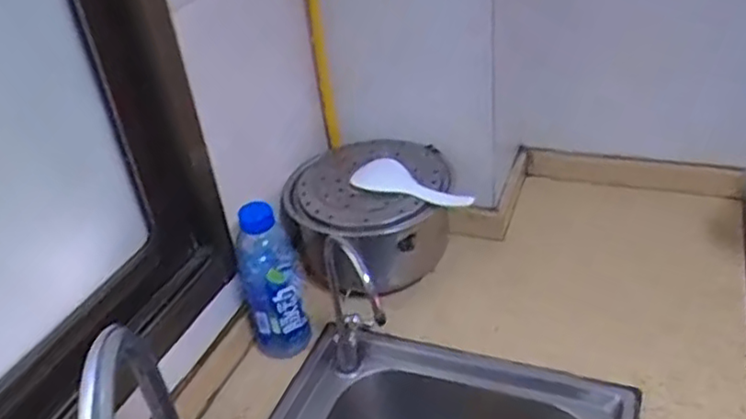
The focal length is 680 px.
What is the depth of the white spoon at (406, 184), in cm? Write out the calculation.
Edge pixels: (351, 175), (474, 201)
Actual size parallel to the image plane ≈ 16.5 cm
Size in the image = √((474 − 351)² + (201 − 175)²) = 126 px
Distance from the camera = focal length × actual size / size in the image = 680 × 16.5 / 126 = 89.0 cm
